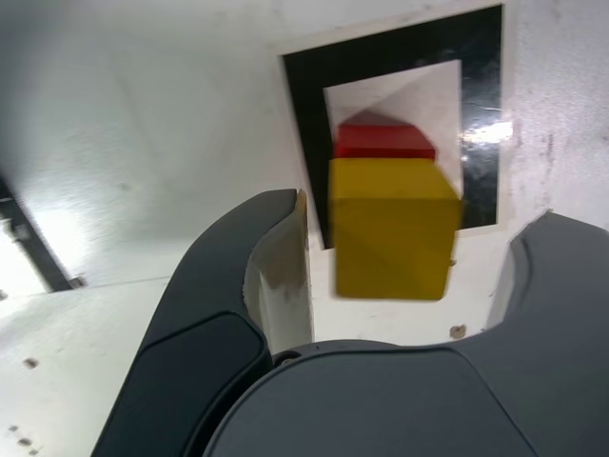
(1) Do you think pixel (153, 372) or pixel (293, 68) is closer to the camera?
A: pixel (153, 372)
B: pixel (293, 68)
Solution: A: pixel (153, 372)
(2) Tell me how far into the scene pixel (243, 134) sits, measured from the camera.
A: 35 centimeters
B: 6 centimeters
C: 19 centimeters
D: 10 centimeters
Solution: C: 19 centimeters
(3) What's the z-distance of pixel (95, 161) from the camera?
A: 12 centimeters
B: 20 centimeters
C: 60 centimeters
D: 35 centimeters
Solution: B: 20 centimeters
(4) How much is the distance from pixel (153, 372) to pixel (478, 302)?
A: 21 centimeters
B: 13 centimeters
C: 36 centimeters
D: 61 centimeters
Solution: A: 21 centimeters
(5) Tell me how far into the scene pixel (478, 302) sits, measured from the camera.
A: 43 centimeters
B: 23 centimeters
C: 7 centimeters
D: 12 centimeters
Solution: B: 23 centimeters
(6) Give me the difference in range between pixel (430, 321) and pixel (399, 75), the first being farther.
A: 30 centimeters
B: 14 centimeters
C: 7 centimeters
Solution: C: 7 centimeters
(7) Length of the straight line joining pixel (243, 134) and pixel (293, 68)?
A: 7 centimeters
B: 1 centimeter
C: 2 centimeters
D: 4 centimeters
Solution: D: 4 centimeters
(8) Pixel (399, 75) and pixel (95, 161): distance?
A: 8 centimeters
B: 35 centimeters
C: 17 centimeters
Solution: C: 17 centimeters
